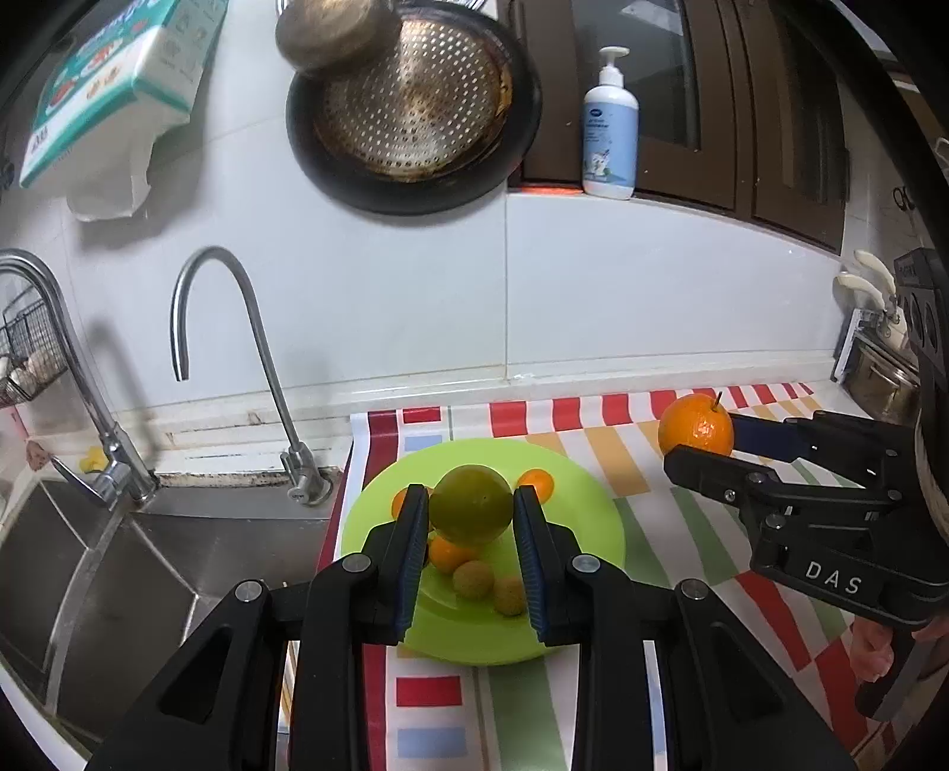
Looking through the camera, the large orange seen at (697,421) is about 14.1 cm away.
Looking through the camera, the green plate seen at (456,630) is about 20.6 cm away.
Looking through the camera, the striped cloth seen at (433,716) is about 16.2 cm away.
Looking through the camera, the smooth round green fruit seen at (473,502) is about 11.4 cm away.
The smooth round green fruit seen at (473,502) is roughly 2.7 cm across.
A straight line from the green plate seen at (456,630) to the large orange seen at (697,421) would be 19.1 cm long.
